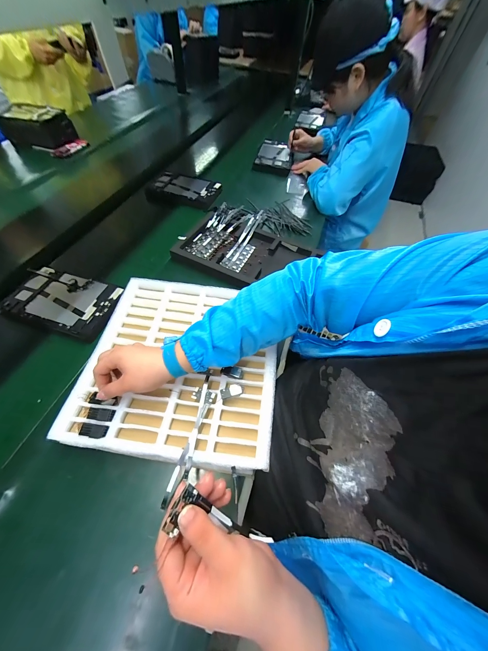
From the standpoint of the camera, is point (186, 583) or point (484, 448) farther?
point (186, 583)

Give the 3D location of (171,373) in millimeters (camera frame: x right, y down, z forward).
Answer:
(-111, 74, 344)

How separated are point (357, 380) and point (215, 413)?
229 millimetres

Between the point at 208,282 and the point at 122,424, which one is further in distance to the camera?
the point at 208,282

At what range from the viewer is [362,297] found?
0.949 feet

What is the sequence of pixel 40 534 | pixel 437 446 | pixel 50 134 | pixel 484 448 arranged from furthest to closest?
pixel 50 134, pixel 40 534, pixel 437 446, pixel 484 448

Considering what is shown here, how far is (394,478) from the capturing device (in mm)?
195

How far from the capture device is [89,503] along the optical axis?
0.349m

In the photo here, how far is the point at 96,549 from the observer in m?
0.318

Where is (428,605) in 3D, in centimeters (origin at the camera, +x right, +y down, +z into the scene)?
(11.6, 17.7, 14.0)

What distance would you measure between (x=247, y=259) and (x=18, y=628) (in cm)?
75.1

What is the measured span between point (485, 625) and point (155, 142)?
1.858 m

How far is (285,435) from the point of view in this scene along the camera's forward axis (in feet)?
1.117

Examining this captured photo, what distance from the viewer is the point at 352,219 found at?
99.1 centimetres

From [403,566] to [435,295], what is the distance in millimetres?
223

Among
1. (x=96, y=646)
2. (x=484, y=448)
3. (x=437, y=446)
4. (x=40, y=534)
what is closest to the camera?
(x=484, y=448)

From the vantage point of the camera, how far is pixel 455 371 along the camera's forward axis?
0.183 m

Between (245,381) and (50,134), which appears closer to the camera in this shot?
(245,381)

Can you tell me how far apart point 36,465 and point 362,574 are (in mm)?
468

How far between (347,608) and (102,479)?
36.6 centimetres

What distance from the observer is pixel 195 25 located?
1447 mm

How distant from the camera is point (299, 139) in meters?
1.041

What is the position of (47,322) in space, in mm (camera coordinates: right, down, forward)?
(-439, -4, 504)
